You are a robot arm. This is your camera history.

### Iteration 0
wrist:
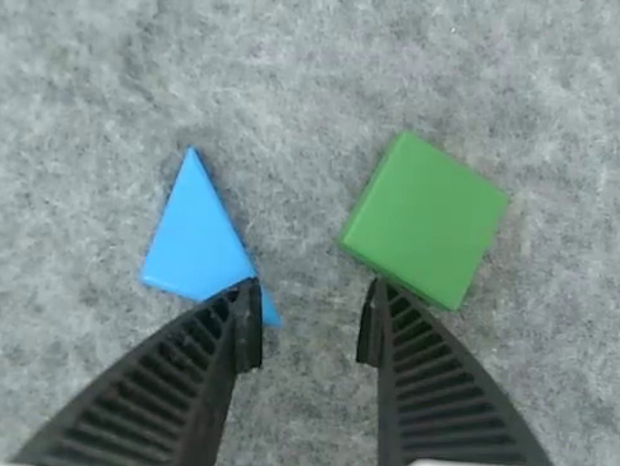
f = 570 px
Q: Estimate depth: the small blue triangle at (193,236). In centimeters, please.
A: 13.7
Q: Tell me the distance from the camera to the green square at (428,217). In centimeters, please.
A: 15.1
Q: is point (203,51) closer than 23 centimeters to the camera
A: yes
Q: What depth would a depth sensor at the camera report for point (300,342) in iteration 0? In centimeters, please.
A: 14.9
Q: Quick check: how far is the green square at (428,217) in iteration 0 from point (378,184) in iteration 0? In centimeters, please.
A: 1.6

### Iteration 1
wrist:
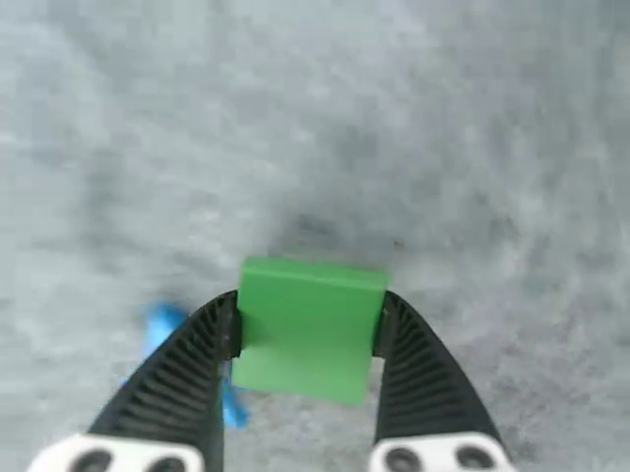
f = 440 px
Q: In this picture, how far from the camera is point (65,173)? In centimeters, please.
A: 12.4

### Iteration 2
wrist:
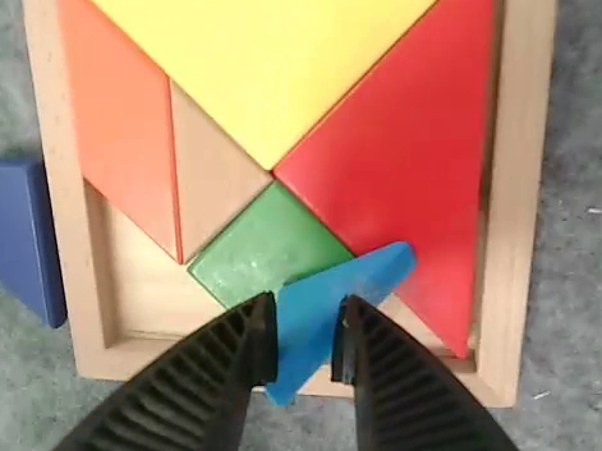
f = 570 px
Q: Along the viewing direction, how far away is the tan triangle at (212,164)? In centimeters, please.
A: 15.4
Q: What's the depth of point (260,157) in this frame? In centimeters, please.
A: 15.1
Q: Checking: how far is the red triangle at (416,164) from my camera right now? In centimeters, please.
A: 14.4

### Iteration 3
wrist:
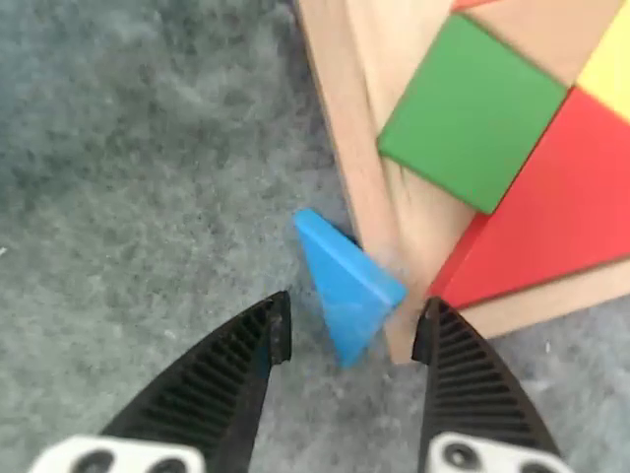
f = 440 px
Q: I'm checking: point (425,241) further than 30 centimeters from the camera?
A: no
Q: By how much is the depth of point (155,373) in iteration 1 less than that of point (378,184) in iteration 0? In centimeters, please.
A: 5.6
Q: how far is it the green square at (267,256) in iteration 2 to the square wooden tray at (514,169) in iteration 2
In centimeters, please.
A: 6.7
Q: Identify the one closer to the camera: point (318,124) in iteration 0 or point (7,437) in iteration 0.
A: point (7,437) in iteration 0
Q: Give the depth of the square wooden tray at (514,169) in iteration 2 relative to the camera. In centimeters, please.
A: 14.3
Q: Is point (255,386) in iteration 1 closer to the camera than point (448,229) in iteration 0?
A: yes
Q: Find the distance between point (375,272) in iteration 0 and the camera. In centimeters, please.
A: 15.6
